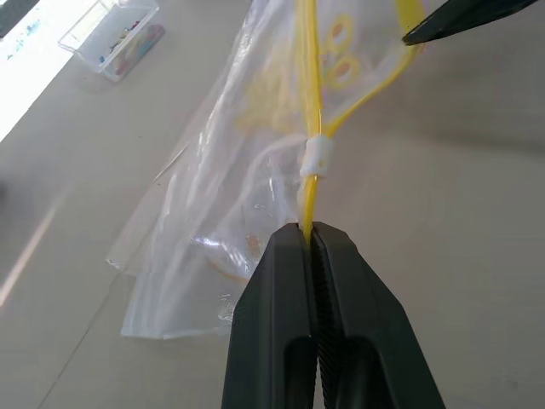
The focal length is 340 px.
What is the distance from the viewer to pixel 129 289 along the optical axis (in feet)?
0.689

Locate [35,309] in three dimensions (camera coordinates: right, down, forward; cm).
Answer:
(-17.7, 7.4, 25.0)

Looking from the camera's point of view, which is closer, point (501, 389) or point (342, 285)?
point (342, 285)

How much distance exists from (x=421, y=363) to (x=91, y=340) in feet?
0.679

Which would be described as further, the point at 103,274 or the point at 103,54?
the point at 103,54

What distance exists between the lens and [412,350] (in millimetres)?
59

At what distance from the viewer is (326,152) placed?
0.102 meters

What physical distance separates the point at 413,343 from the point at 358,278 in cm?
1.5

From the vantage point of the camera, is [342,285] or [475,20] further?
[475,20]

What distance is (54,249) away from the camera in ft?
0.916

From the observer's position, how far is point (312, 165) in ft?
0.320

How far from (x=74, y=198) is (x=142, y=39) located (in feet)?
0.672

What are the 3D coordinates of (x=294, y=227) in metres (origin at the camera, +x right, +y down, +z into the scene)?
(0.006, 0.005, 0.090)

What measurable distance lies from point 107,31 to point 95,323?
39.7 cm

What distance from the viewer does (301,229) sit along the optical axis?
9.0 cm

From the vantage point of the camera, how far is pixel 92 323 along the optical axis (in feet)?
0.693

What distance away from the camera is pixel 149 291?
20.0 centimetres
